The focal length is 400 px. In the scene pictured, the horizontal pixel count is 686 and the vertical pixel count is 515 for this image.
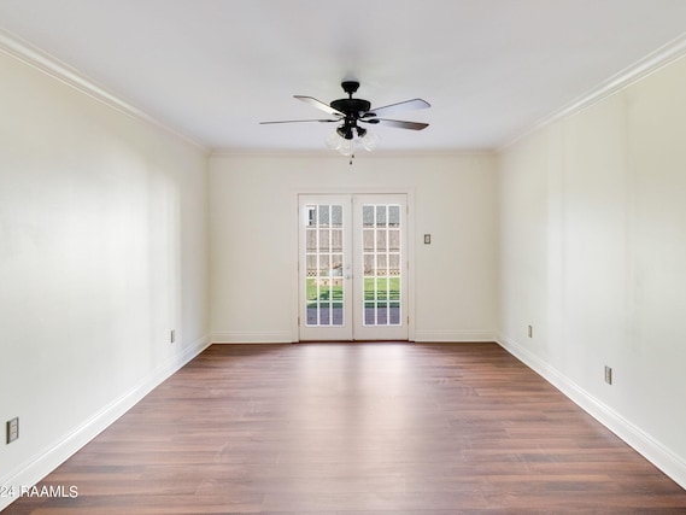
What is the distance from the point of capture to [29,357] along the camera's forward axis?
91.0 inches

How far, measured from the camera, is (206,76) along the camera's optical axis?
2722 millimetres

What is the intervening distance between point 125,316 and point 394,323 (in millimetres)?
3225

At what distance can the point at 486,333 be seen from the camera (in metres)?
5.19

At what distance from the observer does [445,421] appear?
2.94m

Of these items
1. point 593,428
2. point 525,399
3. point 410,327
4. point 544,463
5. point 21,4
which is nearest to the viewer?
point 21,4

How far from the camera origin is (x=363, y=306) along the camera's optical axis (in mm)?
5314

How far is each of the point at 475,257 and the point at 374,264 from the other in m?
1.34

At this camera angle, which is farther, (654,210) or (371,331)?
(371,331)

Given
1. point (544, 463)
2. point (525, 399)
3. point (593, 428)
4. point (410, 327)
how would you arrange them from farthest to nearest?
1. point (410, 327)
2. point (525, 399)
3. point (593, 428)
4. point (544, 463)

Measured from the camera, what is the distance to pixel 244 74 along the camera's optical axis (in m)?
2.66

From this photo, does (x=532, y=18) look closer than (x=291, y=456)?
Yes

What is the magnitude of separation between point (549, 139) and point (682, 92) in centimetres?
157

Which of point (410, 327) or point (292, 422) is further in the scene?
point (410, 327)

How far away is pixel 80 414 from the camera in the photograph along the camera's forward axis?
2.74 m

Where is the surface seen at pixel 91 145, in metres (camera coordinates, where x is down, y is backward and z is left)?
(-0.80, -2.89, 1.80)

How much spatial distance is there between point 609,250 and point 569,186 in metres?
0.79

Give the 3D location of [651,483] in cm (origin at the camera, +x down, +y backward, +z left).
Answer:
(128, -217, -175)

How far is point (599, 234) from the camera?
2.93 metres

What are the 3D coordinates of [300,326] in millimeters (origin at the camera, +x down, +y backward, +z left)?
(912, -5274, 555)

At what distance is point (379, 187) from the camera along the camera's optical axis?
519cm

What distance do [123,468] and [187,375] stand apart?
161 centimetres

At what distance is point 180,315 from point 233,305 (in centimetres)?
95
